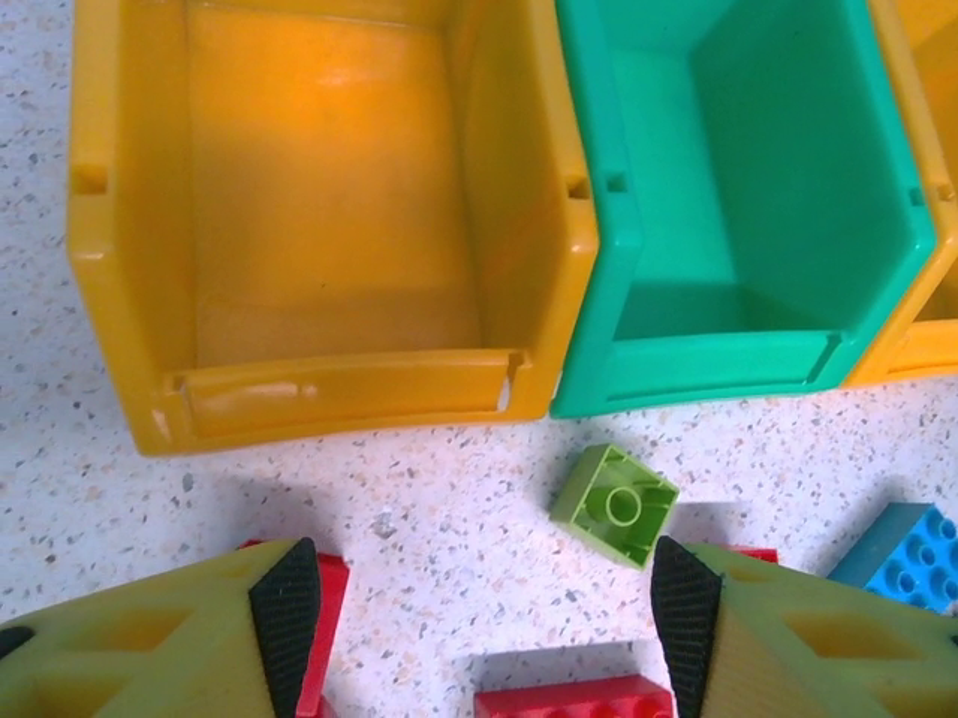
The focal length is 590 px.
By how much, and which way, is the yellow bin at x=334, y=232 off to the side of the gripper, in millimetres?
57 mm to the left
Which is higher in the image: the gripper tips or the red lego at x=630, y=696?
the gripper tips
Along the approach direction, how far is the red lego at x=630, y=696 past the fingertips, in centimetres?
5.3 cm
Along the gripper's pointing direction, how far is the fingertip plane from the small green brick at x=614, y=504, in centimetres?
9.4 cm
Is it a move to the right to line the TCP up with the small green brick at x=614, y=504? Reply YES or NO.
YES
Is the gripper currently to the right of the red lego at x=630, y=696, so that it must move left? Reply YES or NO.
NO
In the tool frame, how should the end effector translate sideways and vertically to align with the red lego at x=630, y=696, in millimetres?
48 mm to the right, 113 mm down
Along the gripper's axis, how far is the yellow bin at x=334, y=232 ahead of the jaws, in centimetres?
14.2 cm
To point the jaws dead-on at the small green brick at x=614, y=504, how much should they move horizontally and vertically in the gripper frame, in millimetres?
45 mm to the right, 67 mm down
